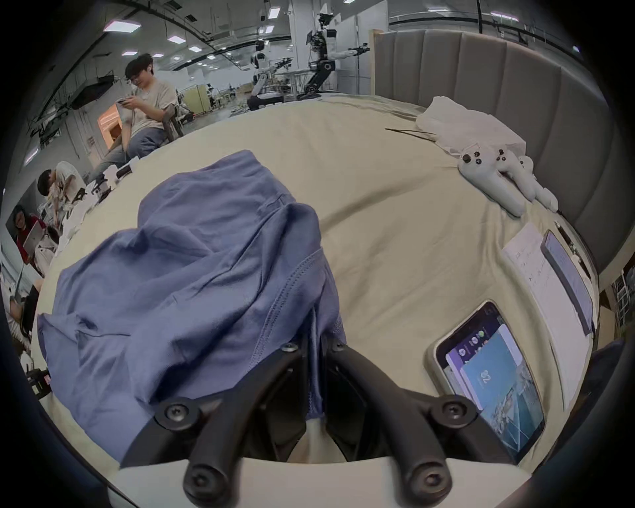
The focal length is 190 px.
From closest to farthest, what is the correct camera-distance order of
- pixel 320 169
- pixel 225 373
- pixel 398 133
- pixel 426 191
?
pixel 225 373 → pixel 426 191 → pixel 320 169 → pixel 398 133

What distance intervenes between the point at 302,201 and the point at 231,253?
0.085 m

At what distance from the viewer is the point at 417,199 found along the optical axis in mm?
173

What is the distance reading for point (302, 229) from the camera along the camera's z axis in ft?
0.425

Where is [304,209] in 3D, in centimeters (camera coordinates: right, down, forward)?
(-1.0, -3.3, 13.5)

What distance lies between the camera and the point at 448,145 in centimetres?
25.1

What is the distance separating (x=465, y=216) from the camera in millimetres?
156

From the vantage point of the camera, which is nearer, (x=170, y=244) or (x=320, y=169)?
(x=170, y=244)

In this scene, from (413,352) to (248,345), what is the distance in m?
0.099

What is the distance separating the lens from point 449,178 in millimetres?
199

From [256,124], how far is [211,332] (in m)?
0.515

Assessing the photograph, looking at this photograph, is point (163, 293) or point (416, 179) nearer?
point (163, 293)

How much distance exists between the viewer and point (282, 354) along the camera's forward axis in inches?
3.06

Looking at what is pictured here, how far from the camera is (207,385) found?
0.086 meters

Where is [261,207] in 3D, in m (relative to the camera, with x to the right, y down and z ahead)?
(-0.052, -0.044, 0.168)

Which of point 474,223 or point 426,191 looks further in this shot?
point 426,191

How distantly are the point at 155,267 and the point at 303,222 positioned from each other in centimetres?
14.7

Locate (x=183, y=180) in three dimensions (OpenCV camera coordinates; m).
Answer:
(-0.186, -0.102, 0.204)

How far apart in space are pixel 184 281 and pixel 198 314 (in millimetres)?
38

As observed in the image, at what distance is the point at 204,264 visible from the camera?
0.429 feet

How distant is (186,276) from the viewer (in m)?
0.126

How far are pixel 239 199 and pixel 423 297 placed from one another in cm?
18.7

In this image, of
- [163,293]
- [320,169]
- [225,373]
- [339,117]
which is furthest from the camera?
[339,117]
